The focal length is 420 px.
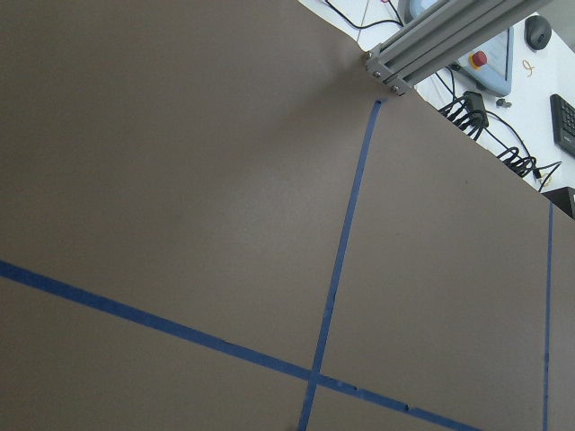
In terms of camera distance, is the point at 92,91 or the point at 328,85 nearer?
the point at 92,91

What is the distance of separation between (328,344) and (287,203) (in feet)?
0.48

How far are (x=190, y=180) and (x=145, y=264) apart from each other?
0.09 meters

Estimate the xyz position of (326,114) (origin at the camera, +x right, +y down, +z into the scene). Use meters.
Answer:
(0.045, -0.119, 0.481)

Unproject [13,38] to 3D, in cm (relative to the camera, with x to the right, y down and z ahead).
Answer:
(-21.4, -14.0, 32.2)

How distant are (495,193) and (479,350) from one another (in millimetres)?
240

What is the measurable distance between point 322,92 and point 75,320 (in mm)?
347

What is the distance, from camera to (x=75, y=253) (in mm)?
312

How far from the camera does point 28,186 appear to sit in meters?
0.31

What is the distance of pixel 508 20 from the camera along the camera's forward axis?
419 millimetres

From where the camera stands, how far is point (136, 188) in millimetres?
347

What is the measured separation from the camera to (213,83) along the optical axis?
0.41 metres

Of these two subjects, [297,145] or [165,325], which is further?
[297,145]

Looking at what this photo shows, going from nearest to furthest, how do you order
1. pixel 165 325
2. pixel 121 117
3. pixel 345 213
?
1. pixel 165 325
2. pixel 121 117
3. pixel 345 213

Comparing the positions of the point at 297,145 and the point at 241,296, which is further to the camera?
the point at 297,145

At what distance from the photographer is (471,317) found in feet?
1.76

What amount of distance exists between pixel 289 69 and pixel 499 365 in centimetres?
46.1

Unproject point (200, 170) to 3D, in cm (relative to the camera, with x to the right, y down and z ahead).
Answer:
(-7.9, -4.3, 38.2)

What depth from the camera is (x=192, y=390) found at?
0.33 meters

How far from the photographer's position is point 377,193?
1.631 ft

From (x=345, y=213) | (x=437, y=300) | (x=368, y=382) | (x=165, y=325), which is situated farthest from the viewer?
(x=437, y=300)

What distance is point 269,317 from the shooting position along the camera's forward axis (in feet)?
1.24

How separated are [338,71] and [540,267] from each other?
446 mm
